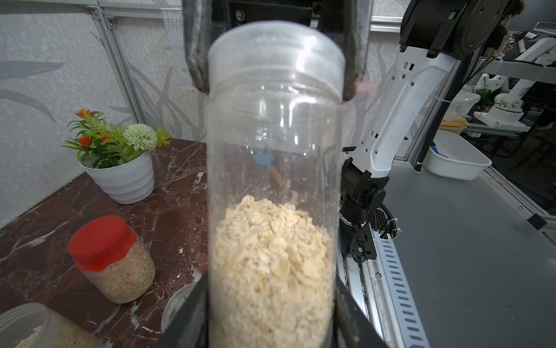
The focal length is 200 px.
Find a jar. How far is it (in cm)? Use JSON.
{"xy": [111, 255], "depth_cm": 26.5}
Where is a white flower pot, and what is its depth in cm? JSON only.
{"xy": [126, 181], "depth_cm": 44.0}
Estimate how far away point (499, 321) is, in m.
0.333
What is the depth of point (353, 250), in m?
0.407
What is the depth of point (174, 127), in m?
0.786
